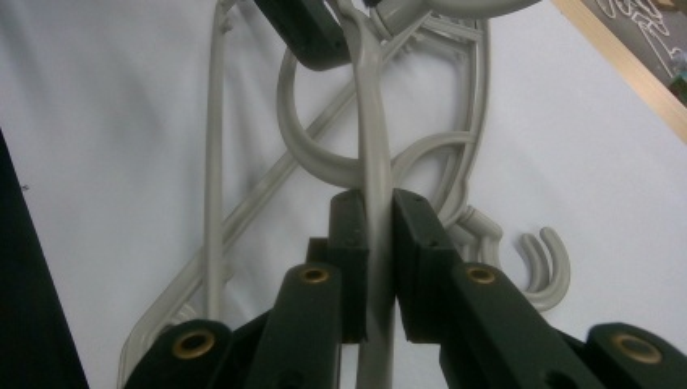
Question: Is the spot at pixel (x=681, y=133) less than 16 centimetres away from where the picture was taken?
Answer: nope

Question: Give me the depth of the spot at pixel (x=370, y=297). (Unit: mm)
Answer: 88 millimetres

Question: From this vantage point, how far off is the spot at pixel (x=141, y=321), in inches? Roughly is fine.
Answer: 7 inches

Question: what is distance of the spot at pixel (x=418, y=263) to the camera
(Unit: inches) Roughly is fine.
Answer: 3 inches

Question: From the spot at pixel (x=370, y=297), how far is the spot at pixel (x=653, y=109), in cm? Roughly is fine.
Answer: 42 centimetres

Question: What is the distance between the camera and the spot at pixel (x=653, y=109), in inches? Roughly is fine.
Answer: 14 inches

